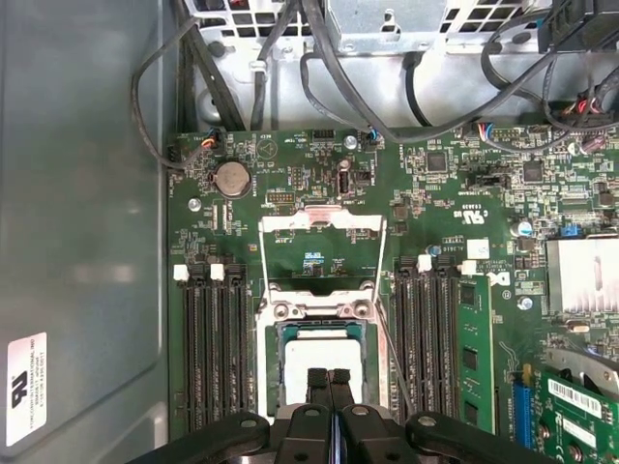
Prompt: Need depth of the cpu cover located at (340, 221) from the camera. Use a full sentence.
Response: From where the picture was taken, the cpu cover located at (340, 221) is about 223 mm away.

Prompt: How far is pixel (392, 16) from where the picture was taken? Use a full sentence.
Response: The camera sees pixel (392, 16) at a depth of 152 mm.

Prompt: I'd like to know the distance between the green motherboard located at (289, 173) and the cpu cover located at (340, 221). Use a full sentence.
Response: The distance of the green motherboard located at (289, 173) from the cpu cover located at (340, 221) is about 43 mm.

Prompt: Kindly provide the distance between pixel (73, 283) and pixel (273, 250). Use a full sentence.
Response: From pixel (73, 283) to pixel (273, 250) it is 110 mm.

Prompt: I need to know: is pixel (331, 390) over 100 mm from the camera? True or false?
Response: True.

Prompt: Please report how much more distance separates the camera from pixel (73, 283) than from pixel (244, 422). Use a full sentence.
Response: The extra depth of pixel (73, 283) over pixel (244, 422) is 36 mm.

